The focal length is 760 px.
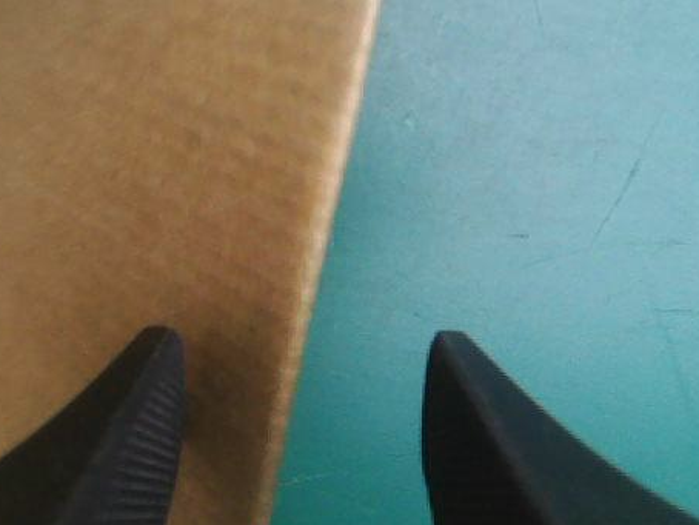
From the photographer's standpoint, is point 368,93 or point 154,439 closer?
point 154,439

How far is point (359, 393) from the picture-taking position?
24.1 cm

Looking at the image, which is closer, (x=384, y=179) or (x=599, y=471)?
(x=599, y=471)

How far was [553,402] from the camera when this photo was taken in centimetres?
24.7

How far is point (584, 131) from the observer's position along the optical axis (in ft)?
0.74

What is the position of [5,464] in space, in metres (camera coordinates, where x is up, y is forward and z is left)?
(-0.021, 0.080, 0.036)

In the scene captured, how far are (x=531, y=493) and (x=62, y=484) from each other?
46 millimetres

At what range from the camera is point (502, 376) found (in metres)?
0.11

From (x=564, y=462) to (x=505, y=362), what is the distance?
0.16m

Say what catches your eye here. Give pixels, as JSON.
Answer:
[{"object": "box wall", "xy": [191, 159]}]

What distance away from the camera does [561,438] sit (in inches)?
3.64

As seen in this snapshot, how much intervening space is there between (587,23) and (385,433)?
0.14m

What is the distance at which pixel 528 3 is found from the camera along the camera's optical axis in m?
0.22

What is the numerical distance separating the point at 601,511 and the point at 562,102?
0.550 feet

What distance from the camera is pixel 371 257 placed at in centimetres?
23.1

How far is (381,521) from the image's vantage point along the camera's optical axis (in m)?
0.25

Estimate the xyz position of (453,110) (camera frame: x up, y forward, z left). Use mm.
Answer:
(45, 222, -30)
